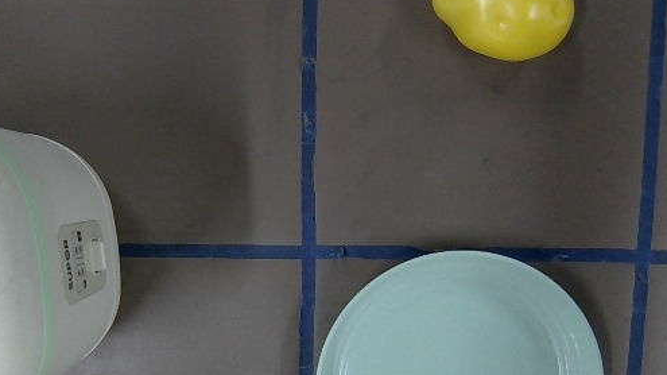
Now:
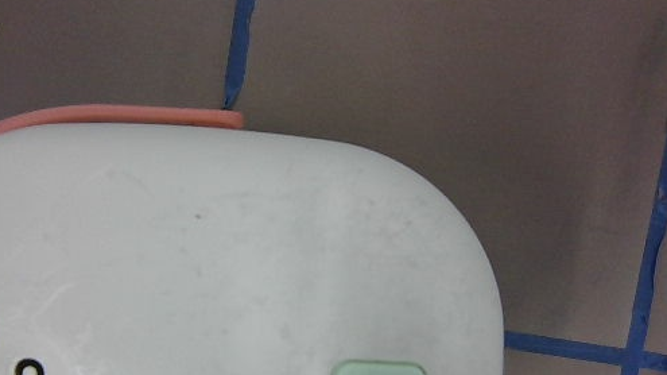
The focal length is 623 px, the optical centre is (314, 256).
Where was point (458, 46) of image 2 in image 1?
[127, 27]
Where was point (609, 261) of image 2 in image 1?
[275, 178]
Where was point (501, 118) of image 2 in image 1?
[171, 78]
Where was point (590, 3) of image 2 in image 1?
out of view
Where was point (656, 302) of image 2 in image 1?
[319, 205]
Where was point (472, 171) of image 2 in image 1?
[156, 123]
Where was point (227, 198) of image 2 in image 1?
out of view
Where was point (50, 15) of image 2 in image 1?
out of view
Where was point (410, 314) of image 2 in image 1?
out of view
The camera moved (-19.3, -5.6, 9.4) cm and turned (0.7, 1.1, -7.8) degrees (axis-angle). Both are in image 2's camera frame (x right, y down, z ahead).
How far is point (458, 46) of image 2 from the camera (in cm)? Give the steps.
Same point in image 1: (127, 27)
Lens distortion: small
With the camera's turn undone = (127, 27) rotated by (-0.7, -1.1, 7.8) degrees = (147, 10)
Shift in x = 147 - 458 = -311 px
Pixels from centre = 147 - 314 = -167 px
Depth = (focal length × move right - pixels from centre × move ahead) / shift = (623 × (-19.3) - (-167) × 9.4) / (-311) = (-12023.9 - (-1569.8)) / (-311) = -10454.1 / (-311) = 33.6 cm
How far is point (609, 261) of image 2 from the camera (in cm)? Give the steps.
Same point in image 1: (275, 178)
Lens distortion: small
With the camera's turn undone = (275, 178) rotated by (-0.7, -1.1, 7.8) degrees = (274, 180)
Shift in x = 274 - 609 = -335 px
Pixels from centre = 274 - 314 = -40 px
Depth = (focal length × move right - pixels from centre × move ahead) / shift = (623 × (-19.3) - (-40) × 9.4) / (-335) = (-12023.9 - (-376)) / (-335) = -11647.9 / (-335) = 34.8 cm
